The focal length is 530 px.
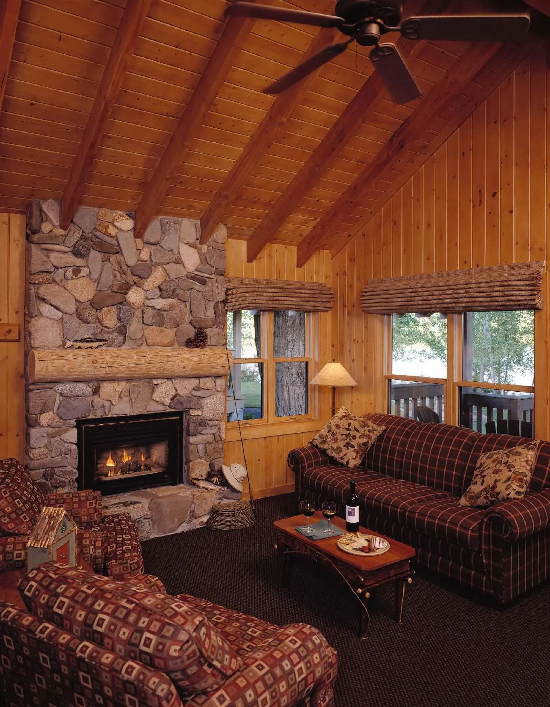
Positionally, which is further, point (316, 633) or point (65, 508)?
point (65, 508)

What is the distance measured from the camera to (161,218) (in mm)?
4707

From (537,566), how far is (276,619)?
1.73m

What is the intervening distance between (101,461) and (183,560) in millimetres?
1177

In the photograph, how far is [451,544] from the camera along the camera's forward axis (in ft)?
11.6

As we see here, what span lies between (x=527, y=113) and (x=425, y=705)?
4.13m

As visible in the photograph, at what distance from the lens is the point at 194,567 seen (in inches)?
154

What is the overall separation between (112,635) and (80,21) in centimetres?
314

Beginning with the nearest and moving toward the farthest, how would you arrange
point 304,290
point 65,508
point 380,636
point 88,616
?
point 88,616 → point 380,636 → point 65,508 → point 304,290

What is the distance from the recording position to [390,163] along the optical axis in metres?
4.82

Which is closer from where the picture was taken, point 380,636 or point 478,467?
point 380,636

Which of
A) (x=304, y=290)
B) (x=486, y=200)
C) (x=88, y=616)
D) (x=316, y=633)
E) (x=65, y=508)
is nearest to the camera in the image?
(x=88, y=616)

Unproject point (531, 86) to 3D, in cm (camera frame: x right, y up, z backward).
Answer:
(201, 209, -416)

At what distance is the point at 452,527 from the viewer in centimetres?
350

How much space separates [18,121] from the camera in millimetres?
3514

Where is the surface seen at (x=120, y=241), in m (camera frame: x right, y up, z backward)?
(-1.31, 0.95, -4.52)

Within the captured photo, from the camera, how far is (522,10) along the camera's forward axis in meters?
3.75

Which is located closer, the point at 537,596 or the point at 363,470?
the point at 537,596

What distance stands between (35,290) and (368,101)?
2937mm

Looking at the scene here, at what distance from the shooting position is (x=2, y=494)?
2.99 metres

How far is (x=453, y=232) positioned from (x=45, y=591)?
4.30 m

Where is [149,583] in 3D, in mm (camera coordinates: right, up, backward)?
(-562, -1031, -2379)

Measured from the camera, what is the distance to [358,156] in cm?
482
